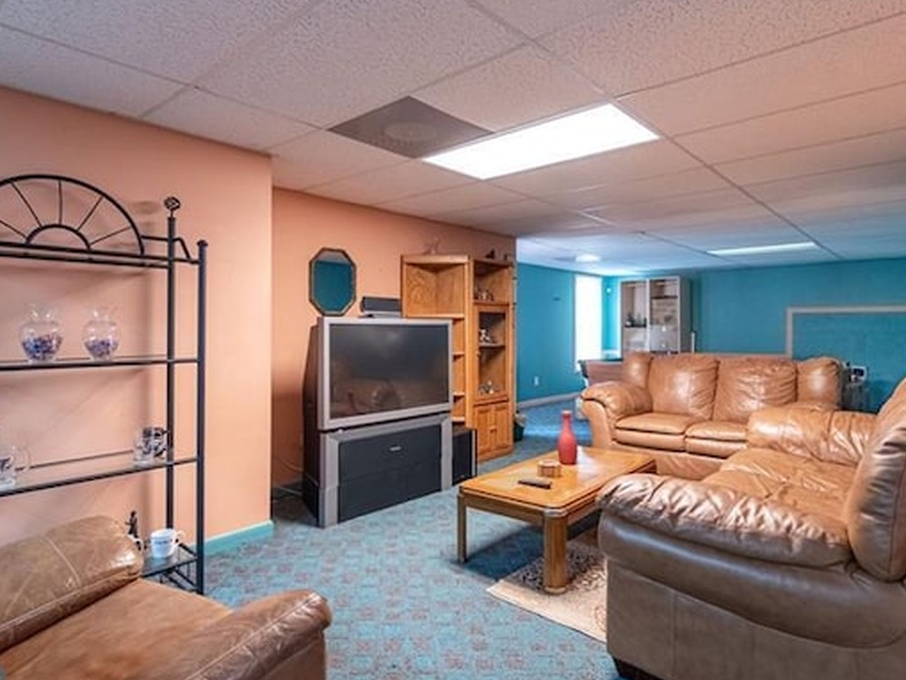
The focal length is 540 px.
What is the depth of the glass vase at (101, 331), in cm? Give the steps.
Opposite edges: (101, 308), (101, 360)
True size ≈ 21.5 cm
Apparent size = 360 - 308 = 52 px
Distance from the camera = focal length · true size / apparent size = 540 · 21.5 / 52 = 223.3 cm
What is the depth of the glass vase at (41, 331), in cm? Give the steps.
Opposite edges: (41, 306), (41, 362)
True size ≈ 21.8 cm
Apparent size = 362 - 306 = 56 px
Distance from the camera = focal length · true size / apparent size = 540 · 21.8 / 56 = 210.2 cm
